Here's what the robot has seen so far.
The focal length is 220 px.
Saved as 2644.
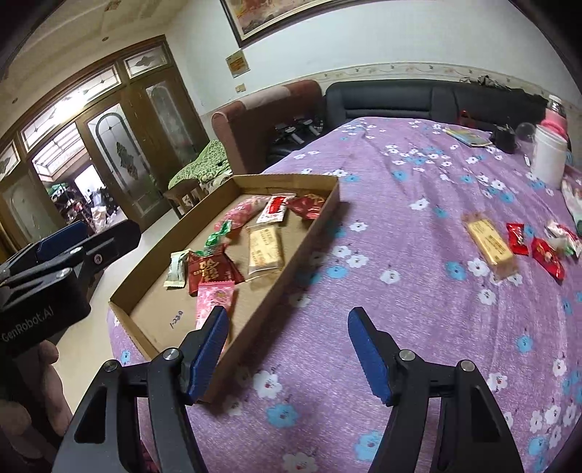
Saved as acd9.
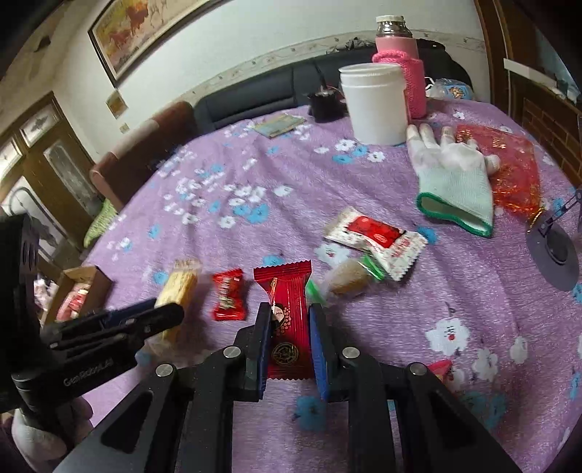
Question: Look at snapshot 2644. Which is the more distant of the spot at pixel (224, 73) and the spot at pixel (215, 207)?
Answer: The spot at pixel (224, 73).

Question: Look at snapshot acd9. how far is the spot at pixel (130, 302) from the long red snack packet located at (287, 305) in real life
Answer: 0.23 m.

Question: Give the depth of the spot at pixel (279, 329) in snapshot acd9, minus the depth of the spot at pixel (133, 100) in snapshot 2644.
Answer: -1.79 m.

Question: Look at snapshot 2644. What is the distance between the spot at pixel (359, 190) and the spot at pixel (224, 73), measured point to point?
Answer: 2.78 m.

